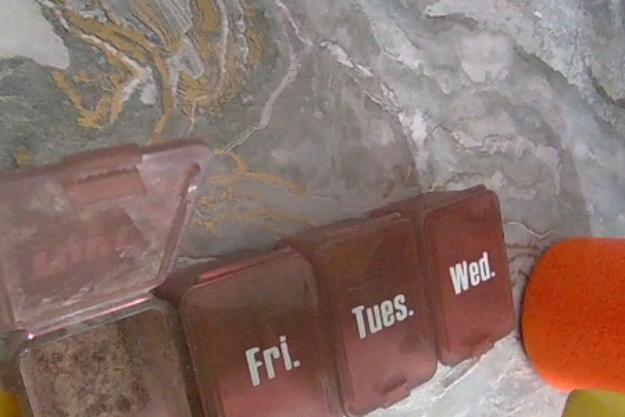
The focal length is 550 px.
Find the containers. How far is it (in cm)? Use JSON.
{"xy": [332, 327], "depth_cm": 11.1}
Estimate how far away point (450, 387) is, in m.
0.161
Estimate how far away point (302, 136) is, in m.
0.133
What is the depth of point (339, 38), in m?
0.138
